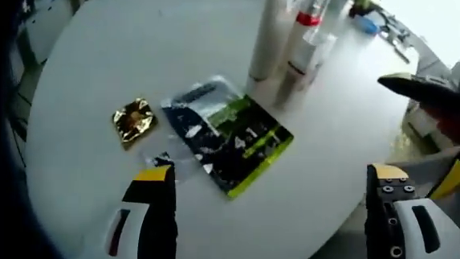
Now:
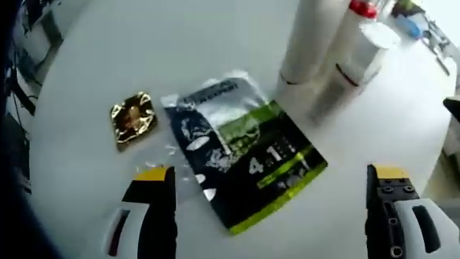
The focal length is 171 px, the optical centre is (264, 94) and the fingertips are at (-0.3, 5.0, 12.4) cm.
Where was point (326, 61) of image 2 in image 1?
[282, 61]
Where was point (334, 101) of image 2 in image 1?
[291, 88]
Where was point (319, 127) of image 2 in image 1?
[283, 109]
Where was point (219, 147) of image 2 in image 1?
[210, 132]
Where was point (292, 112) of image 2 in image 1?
[261, 100]
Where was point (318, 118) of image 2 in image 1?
[281, 102]
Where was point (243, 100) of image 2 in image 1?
[223, 96]
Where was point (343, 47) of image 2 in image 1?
[292, 49]
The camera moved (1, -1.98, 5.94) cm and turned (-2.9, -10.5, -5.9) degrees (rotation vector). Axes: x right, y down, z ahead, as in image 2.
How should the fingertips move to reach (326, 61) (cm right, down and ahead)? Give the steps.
Match in image 1: (282, 61)
Lens distortion: small
Without the rotation = (282, 61) rotated by (2.9, 10.5, 5.9) degrees = (319, 54)
Parallax in x = 319 - 326 = -7 px, too small to triangulate
Depth by eye: about 18.0 cm
Right of the camera: about 6.9 cm
Down from the camera: about -3.7 cm
Offset = (right, down, depth) - fingertips = (6.9, -3.7, 18.0) - (-0.3, 5.0, 12.4) = (7.2, -8.7, 5.6) cm
Is that point where the fingertips would close? no
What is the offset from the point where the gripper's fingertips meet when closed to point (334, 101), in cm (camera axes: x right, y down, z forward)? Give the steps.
Match in image 1: (291, 88)
Lens distortion: small
Without the rotation = (291, 88) rotated by (2.9, 10.5, 5.9) degrees = (326, 83)
Parallax in y = 83 - 101 = -18 px
Pixels from centre = 83 - 94 = -11 px
Depth = (focal length * move down - pixels from centre * move ahead) / parallax = (171 * (-1.98) - (-11) * 5.94) / (-18) = (-338.58 - (-65.34)) / (-18) = -273.24 / (-18) = 15.2 cm
Right of the camera: about 6.6 cm
Down from the camera: about 0.6 cm
Offset = (right, down, depth) - fingertips = (6.6, 0.6, 15.2) - (-0.3, 5.0, 12.4) = (6.9, -4.4, 2.8) cm
Is that point where the fingertips would close? no
